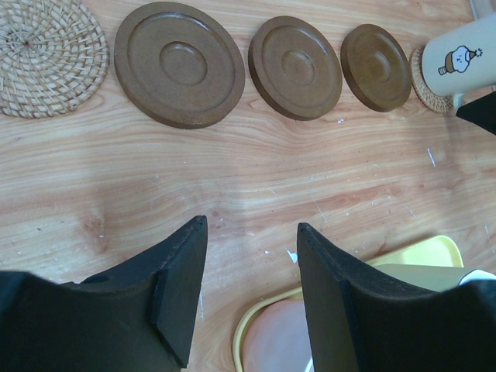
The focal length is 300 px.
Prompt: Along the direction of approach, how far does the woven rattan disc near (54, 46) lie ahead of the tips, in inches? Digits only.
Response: 5.2

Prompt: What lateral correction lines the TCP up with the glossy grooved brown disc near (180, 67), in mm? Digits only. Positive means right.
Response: -64

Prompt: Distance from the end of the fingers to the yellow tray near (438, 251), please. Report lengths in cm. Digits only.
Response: 32.0

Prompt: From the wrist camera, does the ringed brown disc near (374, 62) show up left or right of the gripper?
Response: right

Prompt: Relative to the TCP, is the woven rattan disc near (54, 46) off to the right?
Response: no

